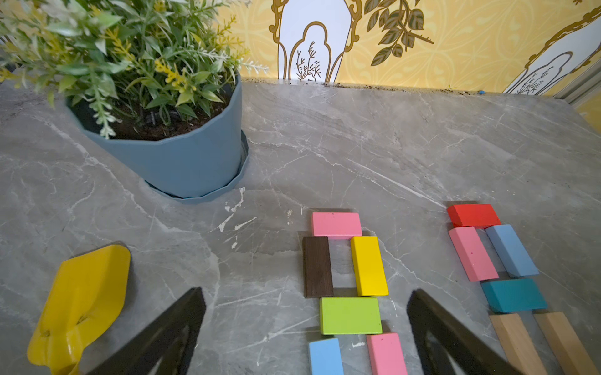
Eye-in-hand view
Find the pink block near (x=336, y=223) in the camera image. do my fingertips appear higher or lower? lower
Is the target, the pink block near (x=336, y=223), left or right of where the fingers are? right
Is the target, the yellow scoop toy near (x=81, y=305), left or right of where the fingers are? left
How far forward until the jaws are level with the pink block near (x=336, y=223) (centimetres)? 15 cm
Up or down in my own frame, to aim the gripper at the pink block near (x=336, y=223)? down
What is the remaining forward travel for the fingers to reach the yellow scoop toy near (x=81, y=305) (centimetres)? 5 cm
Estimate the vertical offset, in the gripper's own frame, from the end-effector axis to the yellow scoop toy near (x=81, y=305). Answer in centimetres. down by 8 cm
